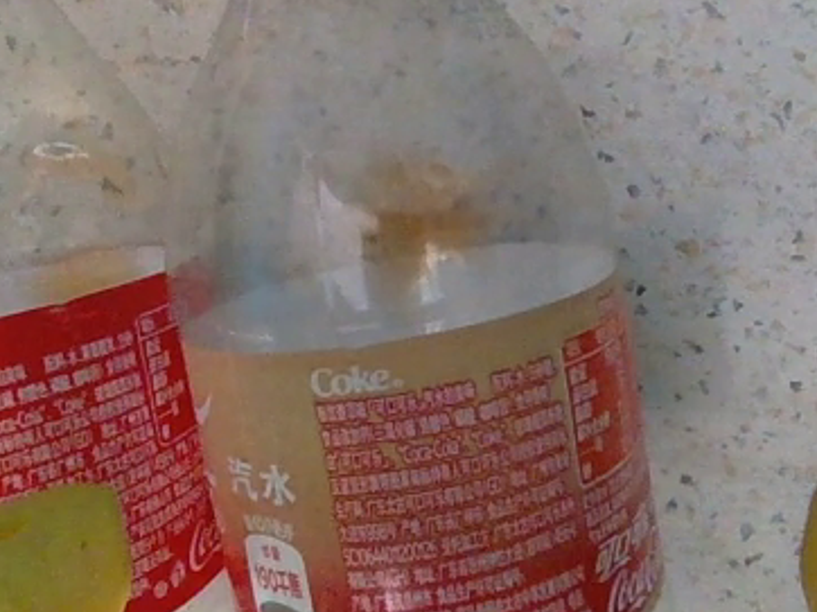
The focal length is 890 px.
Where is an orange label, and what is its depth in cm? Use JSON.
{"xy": [434, 500], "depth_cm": 9.8}
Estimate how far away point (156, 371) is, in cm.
12.1
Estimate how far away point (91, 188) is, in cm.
12.3
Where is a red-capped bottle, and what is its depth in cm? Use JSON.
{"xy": [409, 346], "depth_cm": 9.8}
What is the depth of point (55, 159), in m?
0.122
